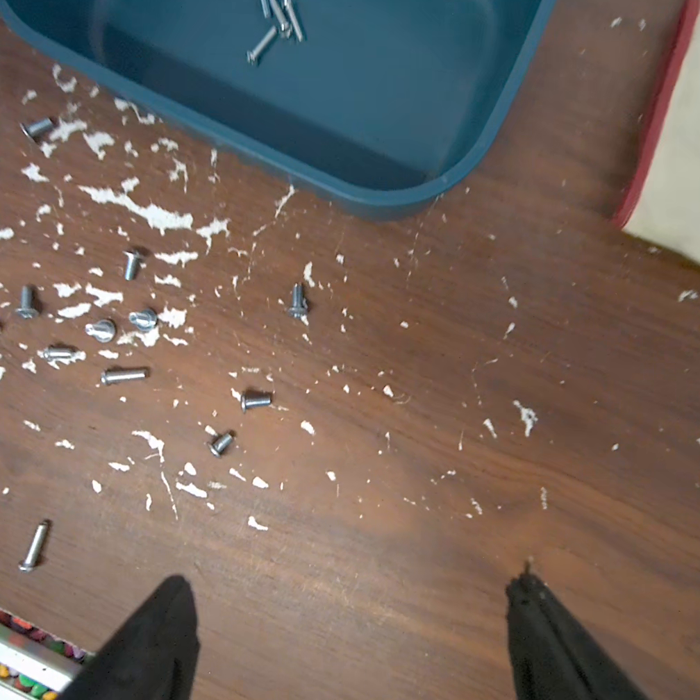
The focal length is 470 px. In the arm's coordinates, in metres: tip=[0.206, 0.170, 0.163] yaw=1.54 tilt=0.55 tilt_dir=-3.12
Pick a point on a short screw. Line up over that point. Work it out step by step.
Short screw: pixel (26, 310)
Where the gripper would land: (357, 469)
Offset right in the picture ≈ -0.183 m
Offset up in the picture ≈ 0.078 m
Picture right, in the arm's axes = (cos(yaw), sin(yaw)) = (cos(1.54), sin(1.54)) = (0.031, 1.000)
Picture up, in the arm's axes = (-sin(yaw), cos(yaw)) = (-1.000, 0.031)
Move = offset right · picture right + offset up · picture up = -0.183 · (0.031, 1.000) + 0.078 · (-1.000, 0.031) = (-0.084, -0.181) m
New position = tip + move = (0.206, 0.170) + (-0.084, -0.181) = (0.122, -0.011) m
Distance to move = √((-0.084)² + (-0.181)²) = 0.200 m
Lined up before moving (within 0.02 m)? 0.200 ≥ 0.02, so no
